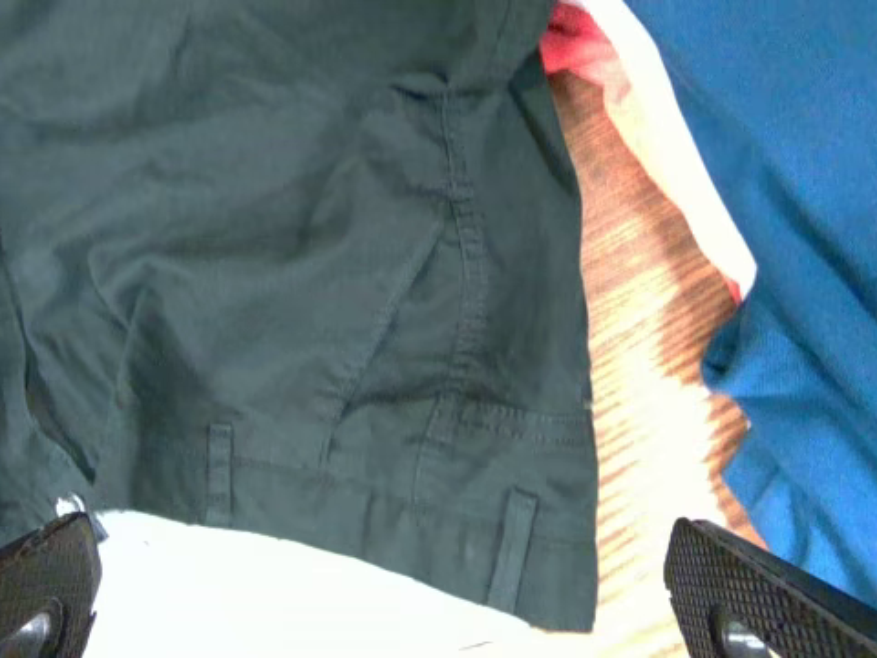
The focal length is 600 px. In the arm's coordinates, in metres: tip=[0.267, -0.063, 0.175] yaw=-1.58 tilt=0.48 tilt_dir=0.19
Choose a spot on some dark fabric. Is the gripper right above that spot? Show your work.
Dark fabric: at (200, 300)
Spot straight below the gripper: (438, 415)
Offset right in the image ≈ -0.120 m
Offset up in the image ≈ 0.056 m
Image right, in the arm's axes = (cos(yaw), sin(yaw)) = (cos(-1.58), sin(-1.58)) = (-0.009, -1.000)
Image up, in the arm's axes = (-sin(yaw), cos(yaw)) = (1.000, -0.009)
Move = offset right * image right + offset up * image up = -0.120 * (-0.009, -1.000) + 0.056 * (1.000, -0.009) = (0.057, 0.119) m
Target = tip + move = (0.267, -0.063) + (0.057, 0.119) = (0.324, 0.056) m
Length of the move = sqrt(0.057^2 + 0.119^2) = 0.132 m
Lined up (within 0.02 m)? 0.132 >= 0.02, so no
